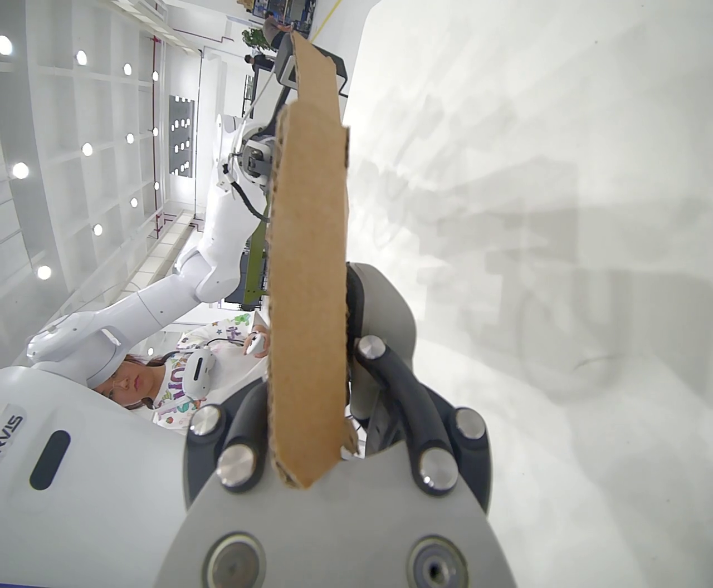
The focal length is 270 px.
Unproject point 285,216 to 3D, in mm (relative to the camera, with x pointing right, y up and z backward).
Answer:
(-17, 15, -67)

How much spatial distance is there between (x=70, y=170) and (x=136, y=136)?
1745 mm

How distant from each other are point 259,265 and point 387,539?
112.1 cm

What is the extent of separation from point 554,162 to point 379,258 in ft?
0.837

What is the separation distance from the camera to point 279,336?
63mm

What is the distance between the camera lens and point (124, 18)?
3.961 metres

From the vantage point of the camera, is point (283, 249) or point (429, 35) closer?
point (283, 249)

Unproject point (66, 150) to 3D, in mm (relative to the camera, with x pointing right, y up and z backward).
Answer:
(-4324, 1907, -3659)

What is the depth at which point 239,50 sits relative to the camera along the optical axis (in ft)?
15.450

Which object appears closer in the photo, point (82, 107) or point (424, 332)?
point (424, 332)

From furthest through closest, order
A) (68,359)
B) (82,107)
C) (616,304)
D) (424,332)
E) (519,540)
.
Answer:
(82,107)
(68,359)
(424,332)
(519,540)
(616,304)

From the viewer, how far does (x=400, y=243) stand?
0.349 meters

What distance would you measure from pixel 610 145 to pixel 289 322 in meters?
0.196

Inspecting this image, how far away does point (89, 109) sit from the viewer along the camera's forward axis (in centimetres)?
388.6

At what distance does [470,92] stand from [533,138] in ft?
0.323

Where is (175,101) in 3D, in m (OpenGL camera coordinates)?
(-3.603, 3.586, -5.192)

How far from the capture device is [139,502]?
0.303 metres

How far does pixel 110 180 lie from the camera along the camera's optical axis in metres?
4.688

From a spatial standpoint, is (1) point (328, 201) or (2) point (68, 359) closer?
(1) point (328, 201)

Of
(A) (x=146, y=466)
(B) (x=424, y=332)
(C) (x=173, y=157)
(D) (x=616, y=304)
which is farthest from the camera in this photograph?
(C) (x=173, y=157)

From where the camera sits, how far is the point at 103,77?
3.929 m

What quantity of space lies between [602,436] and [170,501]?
0.482m

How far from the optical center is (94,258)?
15.100 feet
